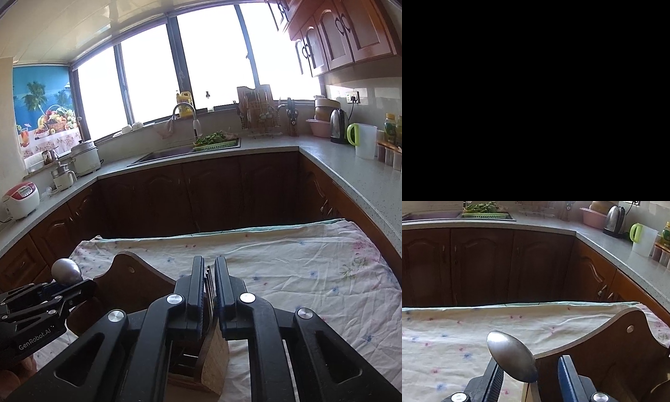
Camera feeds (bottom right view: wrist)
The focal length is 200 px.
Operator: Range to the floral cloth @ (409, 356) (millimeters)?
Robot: Roughly 275 mm.
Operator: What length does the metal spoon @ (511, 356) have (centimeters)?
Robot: 3.5 cm end to end.
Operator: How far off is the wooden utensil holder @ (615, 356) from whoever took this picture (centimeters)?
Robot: 14.1 cm or so.
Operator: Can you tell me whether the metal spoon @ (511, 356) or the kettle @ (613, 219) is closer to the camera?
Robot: The metal spoon, I think.
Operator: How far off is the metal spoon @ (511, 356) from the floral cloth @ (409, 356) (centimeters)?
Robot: The distance is about 26.3 cm.
